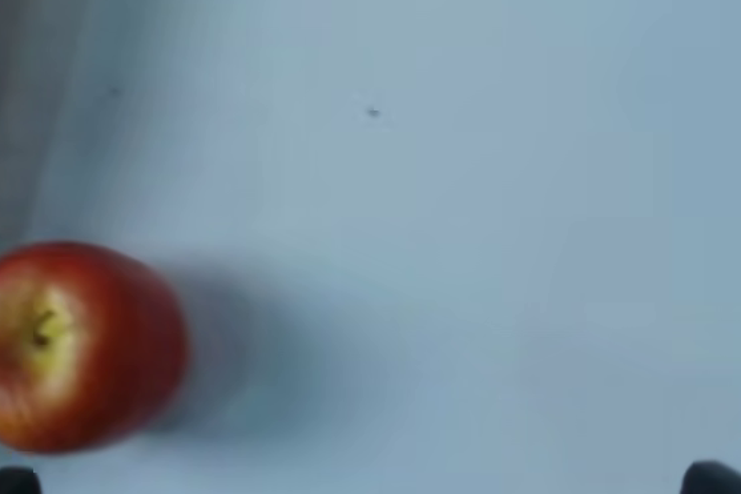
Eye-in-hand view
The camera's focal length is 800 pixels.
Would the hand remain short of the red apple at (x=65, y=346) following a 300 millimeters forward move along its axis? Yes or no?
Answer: no
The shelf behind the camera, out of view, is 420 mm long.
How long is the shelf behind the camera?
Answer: The shelf is 420 mm long.
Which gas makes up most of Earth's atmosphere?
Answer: Nitrogen.
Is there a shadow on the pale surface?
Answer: Yes, there is.
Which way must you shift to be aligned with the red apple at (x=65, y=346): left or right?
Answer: left
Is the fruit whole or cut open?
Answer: It looks whole.
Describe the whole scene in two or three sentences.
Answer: A red apple with a yellowish patch around its stem sits at the left side of a pale, bluish-white surface. It casts a soft shadow to its right, and the rest of the surface is mostly bare apart from a couple of small dark specks. Dark tips, likely the gripper's, show at the bottom corners.
